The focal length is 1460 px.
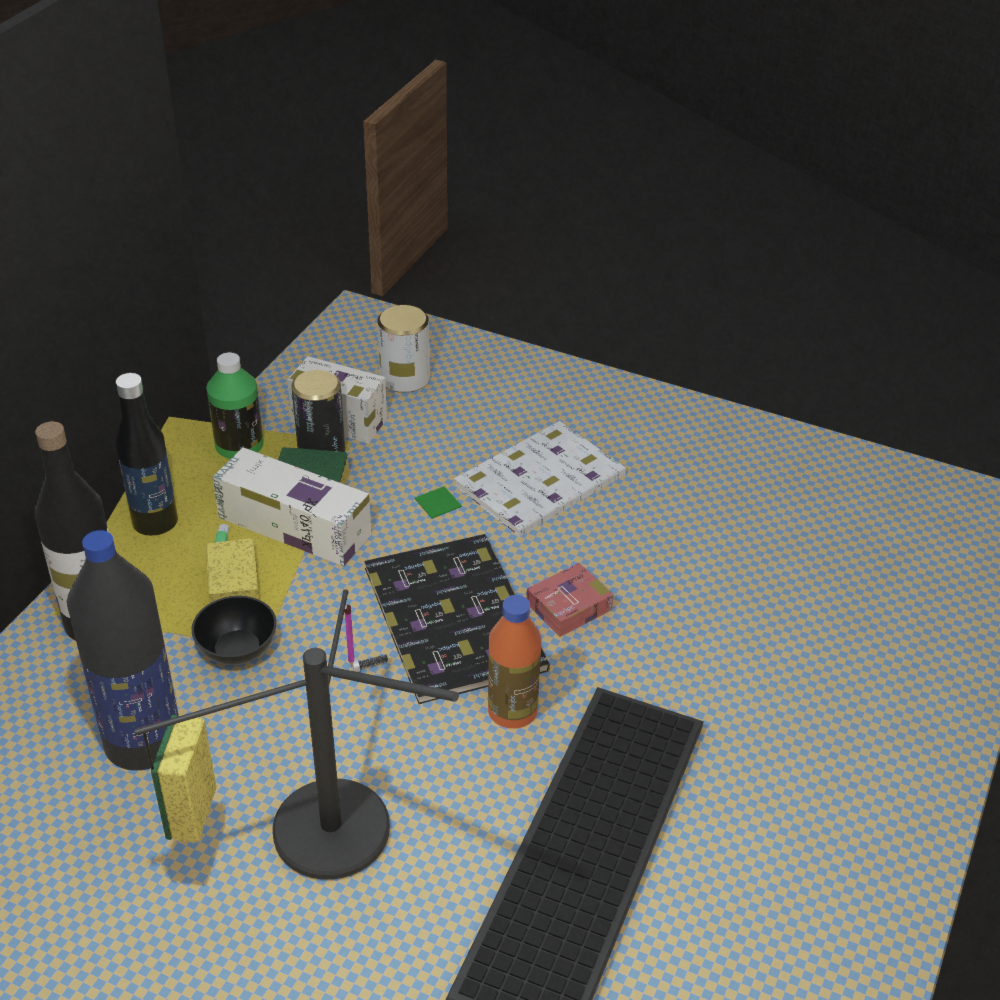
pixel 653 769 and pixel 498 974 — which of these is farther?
pixel 653 769

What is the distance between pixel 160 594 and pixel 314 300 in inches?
74.74

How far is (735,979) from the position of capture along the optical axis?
145.4 centimetres

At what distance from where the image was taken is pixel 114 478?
96.77 inches

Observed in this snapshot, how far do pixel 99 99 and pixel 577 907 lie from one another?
4.439 feet

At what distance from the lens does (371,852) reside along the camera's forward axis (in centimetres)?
154.1

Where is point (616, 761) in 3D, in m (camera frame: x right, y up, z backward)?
(0.130, -0.292, -1.633)

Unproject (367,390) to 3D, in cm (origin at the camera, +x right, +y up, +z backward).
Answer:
(-18.4, 15.2, -203.2)

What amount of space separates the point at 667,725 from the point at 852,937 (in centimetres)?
31.1

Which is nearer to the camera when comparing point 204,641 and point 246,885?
point 246,885

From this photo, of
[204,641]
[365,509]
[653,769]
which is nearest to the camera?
[653,769]

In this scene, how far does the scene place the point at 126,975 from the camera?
144.6 centimetres

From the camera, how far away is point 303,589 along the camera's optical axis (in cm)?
184.9

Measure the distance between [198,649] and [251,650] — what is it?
0.07m

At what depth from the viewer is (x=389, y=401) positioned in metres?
2.14

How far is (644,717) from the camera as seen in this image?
168.5 centimetres

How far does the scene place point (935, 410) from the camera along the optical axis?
3344 mm
